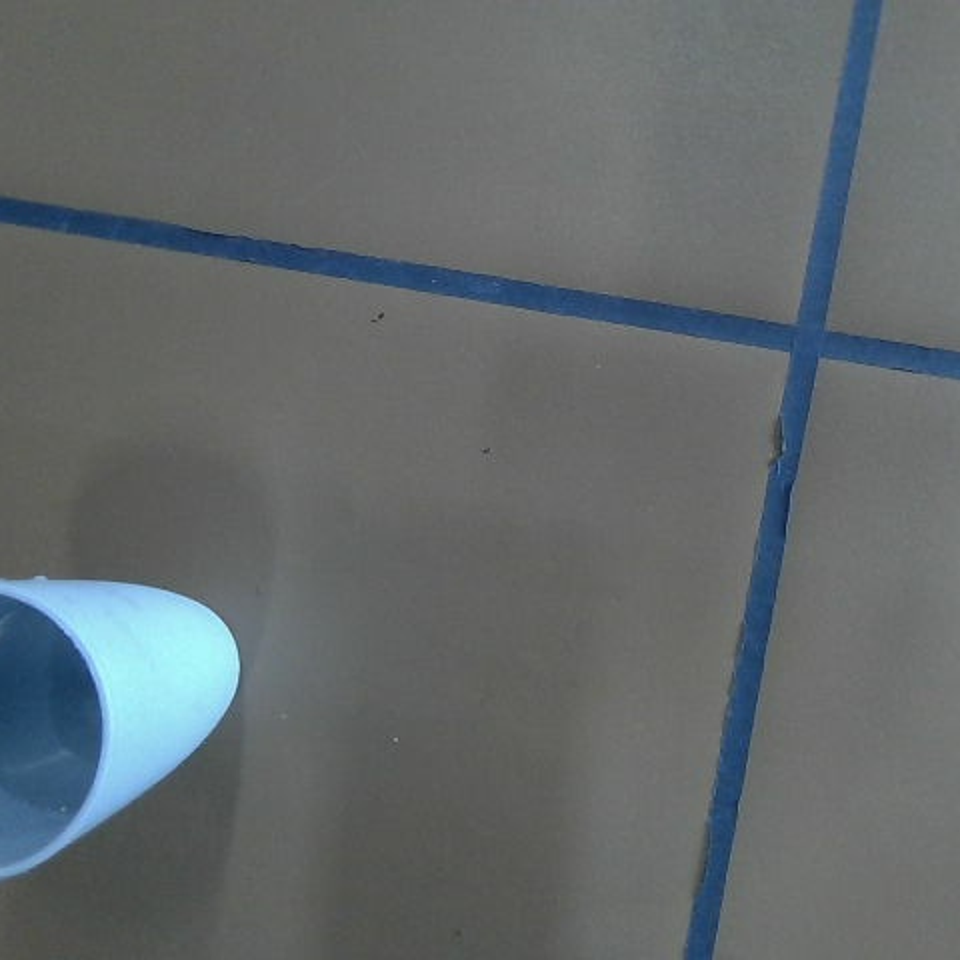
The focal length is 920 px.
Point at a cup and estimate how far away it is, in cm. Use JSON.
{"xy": [43, 769], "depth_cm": 30.5}
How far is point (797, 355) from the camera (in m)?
0.340
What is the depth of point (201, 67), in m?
0.356
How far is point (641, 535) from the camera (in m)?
0.341
